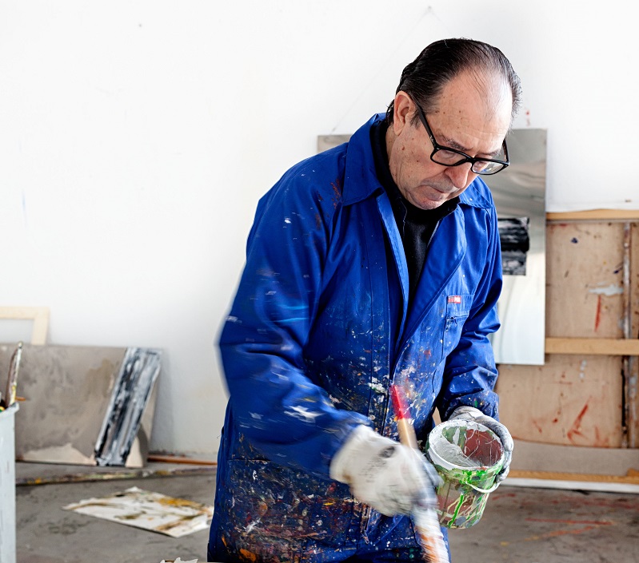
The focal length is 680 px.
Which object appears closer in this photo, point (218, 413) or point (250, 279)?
point (250, 279)

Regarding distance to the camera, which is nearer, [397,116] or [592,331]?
[397,116]

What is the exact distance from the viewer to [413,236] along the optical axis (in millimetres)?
1475

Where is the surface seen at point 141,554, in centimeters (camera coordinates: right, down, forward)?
(-79, 122, 304)

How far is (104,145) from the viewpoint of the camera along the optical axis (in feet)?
13.5

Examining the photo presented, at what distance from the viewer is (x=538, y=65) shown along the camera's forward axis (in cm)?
365

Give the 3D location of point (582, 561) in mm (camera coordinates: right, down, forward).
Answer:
(1164, 1238, 3010)

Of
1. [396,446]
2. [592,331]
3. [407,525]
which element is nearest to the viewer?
[396,446]

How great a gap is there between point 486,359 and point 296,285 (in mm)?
642

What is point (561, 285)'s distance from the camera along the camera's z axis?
3.75 m

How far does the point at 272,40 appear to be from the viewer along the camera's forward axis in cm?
387

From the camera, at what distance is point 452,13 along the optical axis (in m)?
3.68

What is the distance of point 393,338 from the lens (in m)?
1.41

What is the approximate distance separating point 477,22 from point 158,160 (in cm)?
197

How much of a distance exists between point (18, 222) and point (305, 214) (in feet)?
11.6

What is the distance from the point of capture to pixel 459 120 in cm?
126

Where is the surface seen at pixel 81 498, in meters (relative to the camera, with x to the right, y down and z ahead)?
(-1.28, 1.17, 3.66)

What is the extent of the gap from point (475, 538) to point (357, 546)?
200 centimetres

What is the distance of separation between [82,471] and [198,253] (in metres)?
1.43

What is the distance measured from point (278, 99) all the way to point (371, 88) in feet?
1.76

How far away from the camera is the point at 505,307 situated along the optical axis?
3.69 m

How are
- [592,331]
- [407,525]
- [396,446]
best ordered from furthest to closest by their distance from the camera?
[592,331], [407,525], [396,446]
